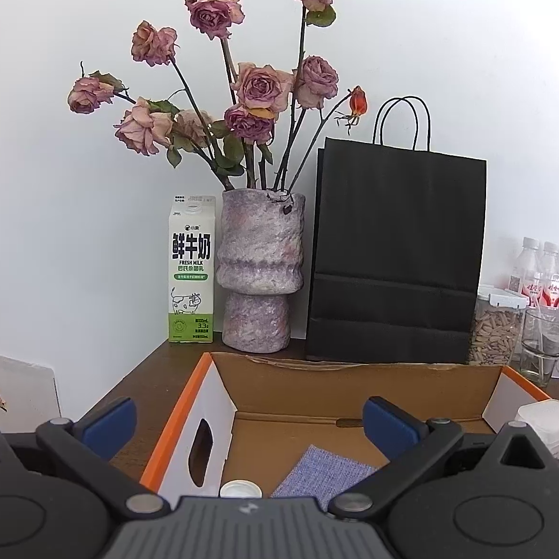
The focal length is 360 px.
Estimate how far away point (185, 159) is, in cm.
59.3
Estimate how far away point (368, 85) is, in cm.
50.5
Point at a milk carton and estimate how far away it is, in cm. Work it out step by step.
Location: (193, 215)
Edges: (190, 342), (192, 196)
Size in the image = √((192 − 190)² + (342 − 196)²) = 146 px
Actual size ≈ 23.2 cm
Depth = focal length × actual size ÷ size in the image = 360 × 23.2 ÷ 146 = 57.2 cm
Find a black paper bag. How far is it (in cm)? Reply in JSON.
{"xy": [397, 217], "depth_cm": 46.2}
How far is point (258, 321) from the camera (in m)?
0.528
